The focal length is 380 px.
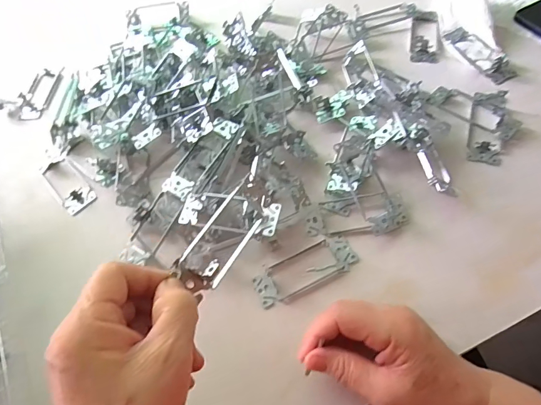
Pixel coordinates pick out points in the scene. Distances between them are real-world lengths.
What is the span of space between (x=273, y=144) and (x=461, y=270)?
0.772 ft

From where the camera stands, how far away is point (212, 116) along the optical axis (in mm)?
449

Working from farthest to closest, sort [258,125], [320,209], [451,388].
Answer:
[258,125] → [320,209] → [451,388]

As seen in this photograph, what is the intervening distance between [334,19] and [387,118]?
0.606 feet

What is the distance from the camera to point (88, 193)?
460mm

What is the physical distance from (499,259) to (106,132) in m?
0.45

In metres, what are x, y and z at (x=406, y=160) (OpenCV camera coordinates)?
(0.154, -0.048, 0.428)

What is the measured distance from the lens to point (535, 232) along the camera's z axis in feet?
1.31

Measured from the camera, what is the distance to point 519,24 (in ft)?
1.68

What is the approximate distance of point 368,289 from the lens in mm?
367

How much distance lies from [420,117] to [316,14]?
221 millimetres

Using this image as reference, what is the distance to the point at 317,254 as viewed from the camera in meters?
0.39

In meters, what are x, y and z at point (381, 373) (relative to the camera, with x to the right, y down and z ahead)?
(0.081, 0.126, 0.278)

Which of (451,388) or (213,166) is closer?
(451,388)

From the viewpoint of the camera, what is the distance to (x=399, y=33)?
534 millimetres

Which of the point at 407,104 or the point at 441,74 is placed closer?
the point at 407,104

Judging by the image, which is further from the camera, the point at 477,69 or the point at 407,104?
the point at 477,69

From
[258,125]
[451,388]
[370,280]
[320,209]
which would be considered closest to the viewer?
[451,388]

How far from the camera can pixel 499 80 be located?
46.9 centimetres

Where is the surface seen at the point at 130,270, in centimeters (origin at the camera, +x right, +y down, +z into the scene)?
(-8.7, 4.3, 23.9)

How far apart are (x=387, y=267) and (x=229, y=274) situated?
159 millimetres

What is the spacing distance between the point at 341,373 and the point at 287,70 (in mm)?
347

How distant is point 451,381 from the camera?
0.27 meters
